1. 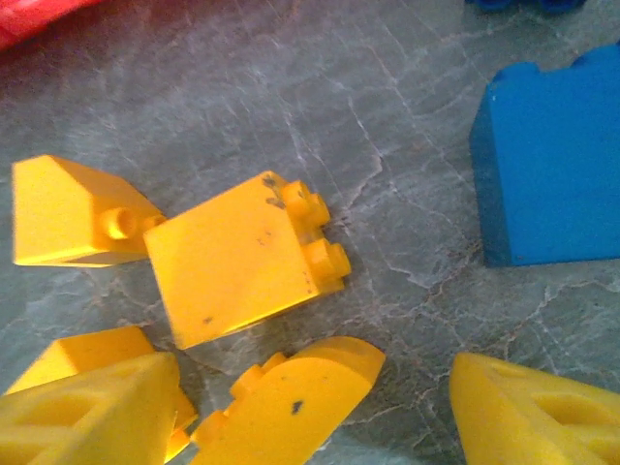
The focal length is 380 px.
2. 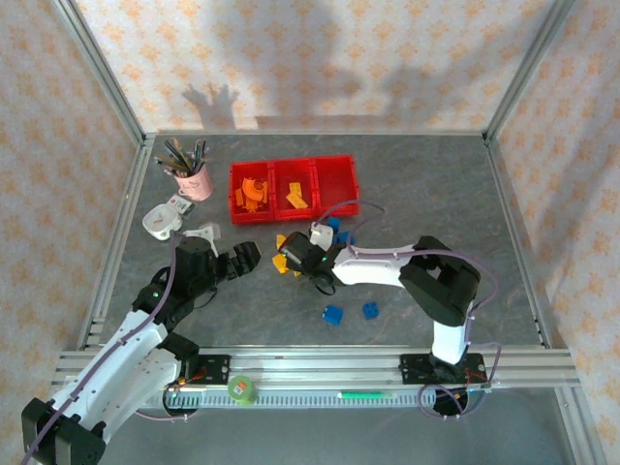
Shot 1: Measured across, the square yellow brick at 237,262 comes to 3.2cm.
